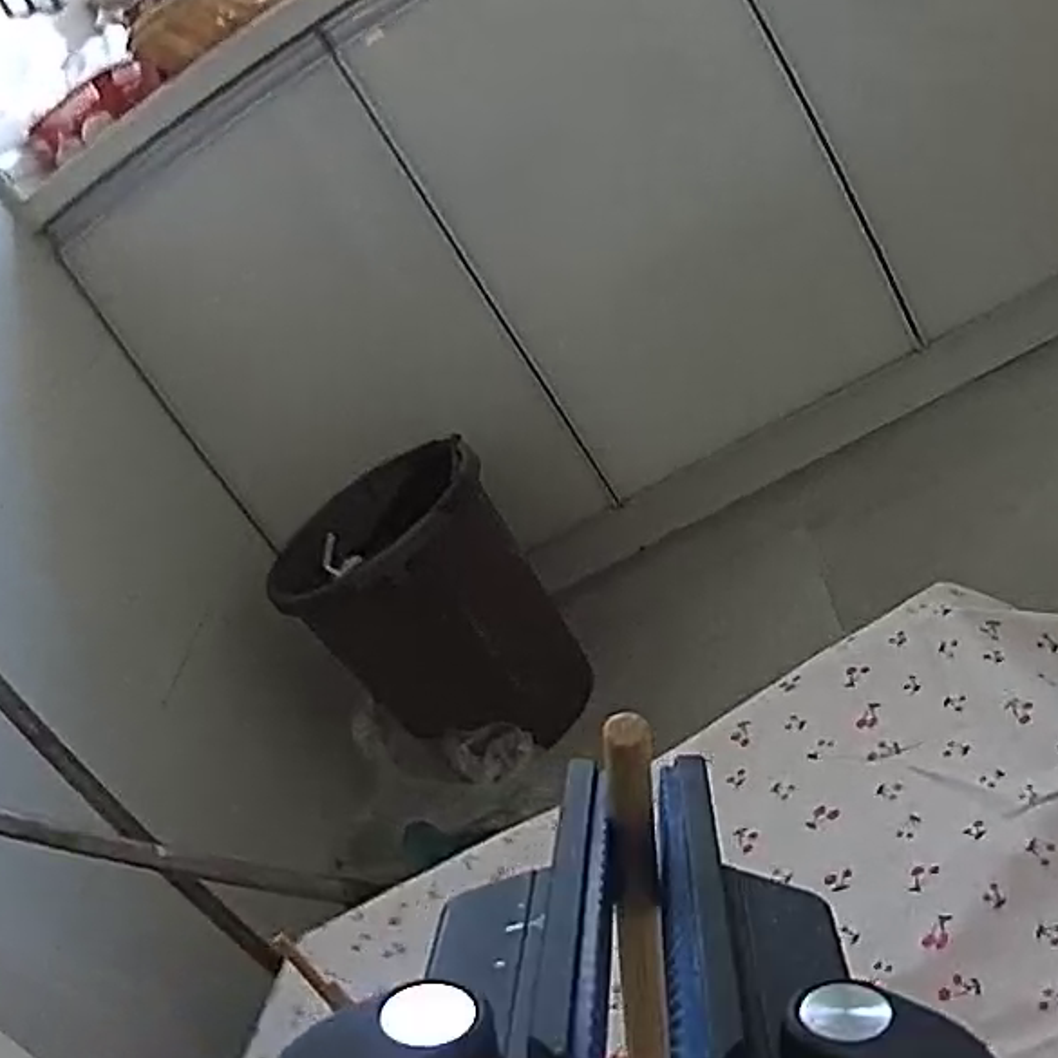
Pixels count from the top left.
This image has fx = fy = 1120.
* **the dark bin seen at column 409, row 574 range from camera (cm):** 104.1
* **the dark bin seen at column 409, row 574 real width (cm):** 21.6
